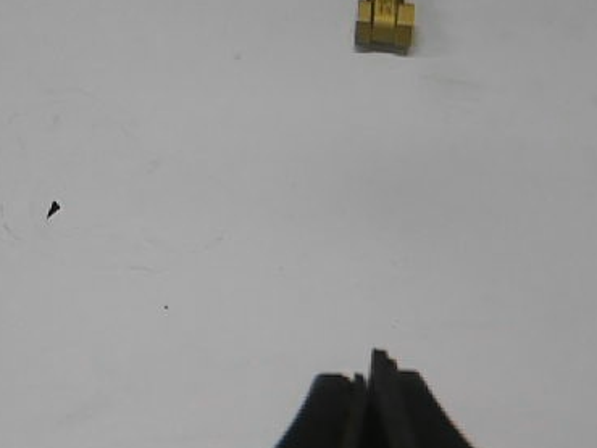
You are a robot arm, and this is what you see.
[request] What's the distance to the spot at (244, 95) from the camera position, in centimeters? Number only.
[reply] 46.2
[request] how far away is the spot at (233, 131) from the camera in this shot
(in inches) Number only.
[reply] 17.6
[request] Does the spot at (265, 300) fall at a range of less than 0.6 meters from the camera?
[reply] Yes.
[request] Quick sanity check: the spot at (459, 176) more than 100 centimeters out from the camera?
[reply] No.
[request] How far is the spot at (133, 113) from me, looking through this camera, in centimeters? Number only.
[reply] 45.4
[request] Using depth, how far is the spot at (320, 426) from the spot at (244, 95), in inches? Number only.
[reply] 14.6
